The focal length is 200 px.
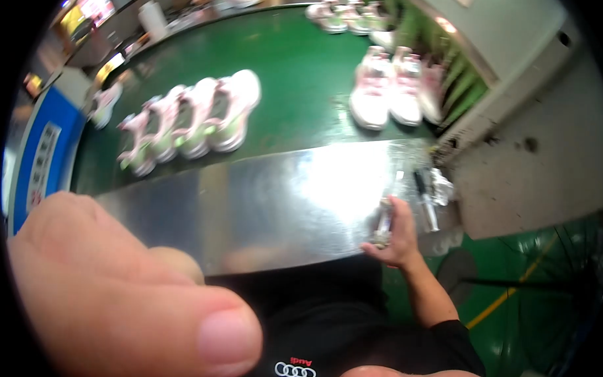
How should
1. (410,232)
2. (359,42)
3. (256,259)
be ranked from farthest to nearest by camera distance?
(359,42)
(256,259)
(410,232)

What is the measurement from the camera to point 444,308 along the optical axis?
27.5cm

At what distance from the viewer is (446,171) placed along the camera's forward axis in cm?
40.5

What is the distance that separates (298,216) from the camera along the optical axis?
39.1cm

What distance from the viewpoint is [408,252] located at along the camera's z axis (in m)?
0.322

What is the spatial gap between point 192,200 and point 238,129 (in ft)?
0.626

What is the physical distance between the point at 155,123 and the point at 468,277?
5.327 ft

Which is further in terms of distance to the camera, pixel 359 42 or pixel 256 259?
pixel 359 42

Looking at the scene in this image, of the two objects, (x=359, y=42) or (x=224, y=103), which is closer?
(x=224, y=103)

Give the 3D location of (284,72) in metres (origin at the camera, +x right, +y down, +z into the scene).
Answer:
(-0.055, -0.352, 0.547)

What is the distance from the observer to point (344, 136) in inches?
18.25

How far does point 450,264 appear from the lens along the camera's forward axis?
2.943 feet

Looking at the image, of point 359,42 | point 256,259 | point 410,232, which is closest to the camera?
point 410,232

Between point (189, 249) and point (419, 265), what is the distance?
469 mm

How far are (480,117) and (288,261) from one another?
455 millimetres

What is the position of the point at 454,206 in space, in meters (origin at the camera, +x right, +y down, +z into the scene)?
(0.359, 0.041, 0.378)

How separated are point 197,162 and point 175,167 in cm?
7.0

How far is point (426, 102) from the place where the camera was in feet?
1.451

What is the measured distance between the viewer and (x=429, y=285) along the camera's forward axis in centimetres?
30.3

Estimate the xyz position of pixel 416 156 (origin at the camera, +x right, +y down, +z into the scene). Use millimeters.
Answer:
(268, -76, 418)

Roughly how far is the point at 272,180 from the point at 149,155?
350 millimetres

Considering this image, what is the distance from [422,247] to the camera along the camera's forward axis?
822 mm
